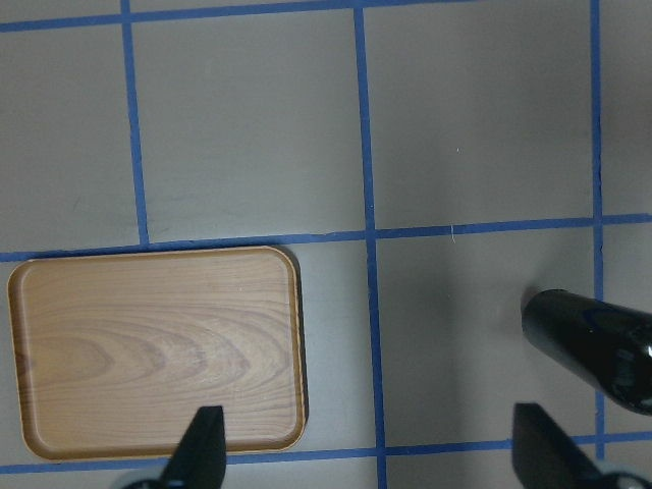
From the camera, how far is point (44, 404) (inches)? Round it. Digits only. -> 20
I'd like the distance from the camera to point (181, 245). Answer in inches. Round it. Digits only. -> 20
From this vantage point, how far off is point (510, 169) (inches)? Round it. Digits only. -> 20
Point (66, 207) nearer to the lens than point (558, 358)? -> Nope
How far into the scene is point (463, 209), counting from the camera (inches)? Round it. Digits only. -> 20
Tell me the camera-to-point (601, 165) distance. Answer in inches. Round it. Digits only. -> 20
